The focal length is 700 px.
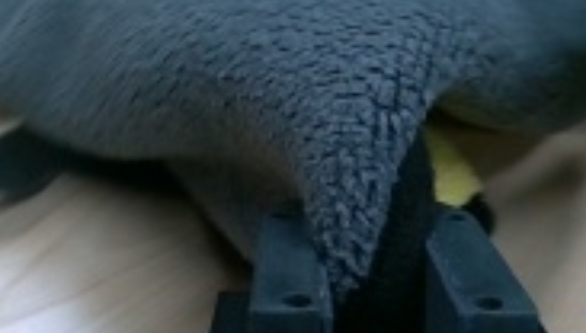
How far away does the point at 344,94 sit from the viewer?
0.303 ft

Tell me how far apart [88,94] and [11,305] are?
0.160 feet

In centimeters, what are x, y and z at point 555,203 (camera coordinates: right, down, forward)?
(7.7, 1.1, 20.4)

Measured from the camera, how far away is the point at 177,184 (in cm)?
17.7

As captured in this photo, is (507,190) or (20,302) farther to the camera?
(507,190)

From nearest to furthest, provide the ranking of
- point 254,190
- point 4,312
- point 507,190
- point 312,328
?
point 312,328 → point 254,190 → point 4,312 → point 507,190

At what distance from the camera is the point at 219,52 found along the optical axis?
11.0 centimetres

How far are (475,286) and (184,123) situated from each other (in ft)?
0.186

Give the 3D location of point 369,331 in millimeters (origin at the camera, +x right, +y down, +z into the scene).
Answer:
(10, 22, 90)

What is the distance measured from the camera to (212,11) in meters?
0.126

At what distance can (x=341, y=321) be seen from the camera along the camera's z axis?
0.295ft

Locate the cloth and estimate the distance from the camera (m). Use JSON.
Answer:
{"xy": [257, 27], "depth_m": 0.110}

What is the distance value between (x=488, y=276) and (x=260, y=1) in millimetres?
66

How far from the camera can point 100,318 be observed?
0.149m

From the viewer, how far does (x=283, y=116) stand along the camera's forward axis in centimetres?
9.5

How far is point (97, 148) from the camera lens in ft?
0.480

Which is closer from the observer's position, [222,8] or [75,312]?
[222,8]

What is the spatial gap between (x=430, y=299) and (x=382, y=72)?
1.22 inches
